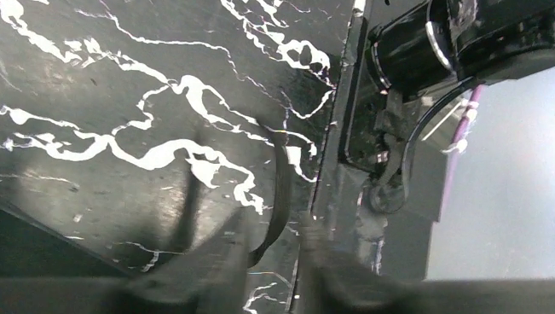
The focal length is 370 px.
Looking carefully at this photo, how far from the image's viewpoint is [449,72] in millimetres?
258

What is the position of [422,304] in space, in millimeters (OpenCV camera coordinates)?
(13, 13, 33)

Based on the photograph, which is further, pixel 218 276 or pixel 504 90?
pixel 504 90

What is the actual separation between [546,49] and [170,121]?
8.37 inches

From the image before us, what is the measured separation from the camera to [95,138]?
197mm

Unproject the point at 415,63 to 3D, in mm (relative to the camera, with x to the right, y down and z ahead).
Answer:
(100, -68, 270)

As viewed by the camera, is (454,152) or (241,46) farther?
(454,152)

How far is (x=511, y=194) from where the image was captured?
0.379 m

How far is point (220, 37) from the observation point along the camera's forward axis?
0.245m

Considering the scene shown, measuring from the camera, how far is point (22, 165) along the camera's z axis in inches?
7.05

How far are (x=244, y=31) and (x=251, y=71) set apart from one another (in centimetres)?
2.8

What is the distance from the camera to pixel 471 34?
21.0 cm

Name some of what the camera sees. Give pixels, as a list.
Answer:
- loose lace (281, 179)

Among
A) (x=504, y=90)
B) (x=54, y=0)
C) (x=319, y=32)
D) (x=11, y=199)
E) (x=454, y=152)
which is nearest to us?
(x=11, y=199)

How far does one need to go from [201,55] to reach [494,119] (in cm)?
31.4

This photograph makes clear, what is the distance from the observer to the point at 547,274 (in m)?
0.390

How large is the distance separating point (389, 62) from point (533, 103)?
25.8 centimetres

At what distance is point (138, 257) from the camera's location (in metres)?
0.197
